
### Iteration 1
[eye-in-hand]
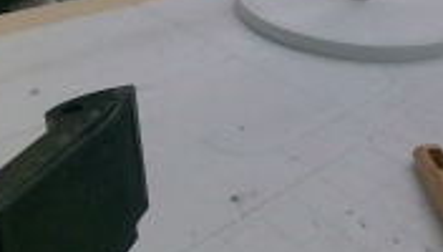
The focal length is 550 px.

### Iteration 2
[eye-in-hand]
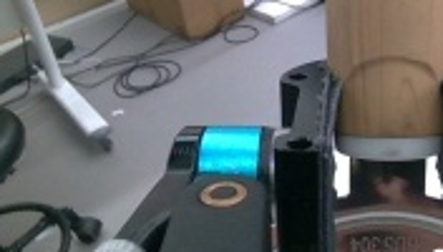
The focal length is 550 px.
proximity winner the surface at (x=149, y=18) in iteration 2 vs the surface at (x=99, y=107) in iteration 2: The surface at (x=99, y=107) in iteration 2
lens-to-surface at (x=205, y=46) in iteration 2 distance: 2.214 meters
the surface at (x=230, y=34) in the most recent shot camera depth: 2.258 meters
